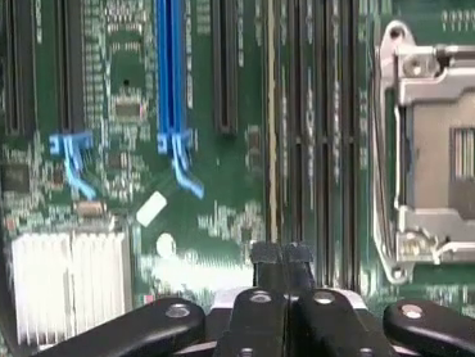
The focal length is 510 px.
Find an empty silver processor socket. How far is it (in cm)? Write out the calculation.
Pixel: (473, 149)
Edges: (468, 46), (472, 262)
Span in pixels = √((472 − 468)² + (262 − 46)²) = 216 px
True span ≈ 8.4 cm
Distance = focal length × true span / span in pixels = 510 × 8.4 / 216 = 19.8 cm
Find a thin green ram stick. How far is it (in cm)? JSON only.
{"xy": [270, 89], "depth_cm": 19.9}
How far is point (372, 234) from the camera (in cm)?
20.1
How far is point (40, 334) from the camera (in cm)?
20.0
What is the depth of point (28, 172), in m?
0.205
